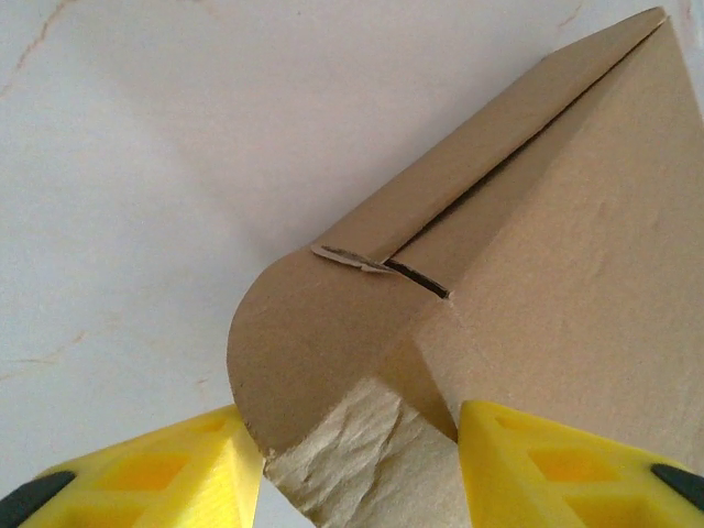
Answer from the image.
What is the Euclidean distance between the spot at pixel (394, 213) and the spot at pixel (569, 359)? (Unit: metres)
Around 0.064 m.
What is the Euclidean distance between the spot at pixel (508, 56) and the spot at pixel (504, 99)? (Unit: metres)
Around 0.030 m.
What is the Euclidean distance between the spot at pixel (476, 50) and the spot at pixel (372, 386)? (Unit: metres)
Around 0.161 m.
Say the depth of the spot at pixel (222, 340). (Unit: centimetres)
Roughly 15.7 cm.
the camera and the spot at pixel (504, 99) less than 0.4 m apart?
yep
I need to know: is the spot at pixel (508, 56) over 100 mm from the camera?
yep
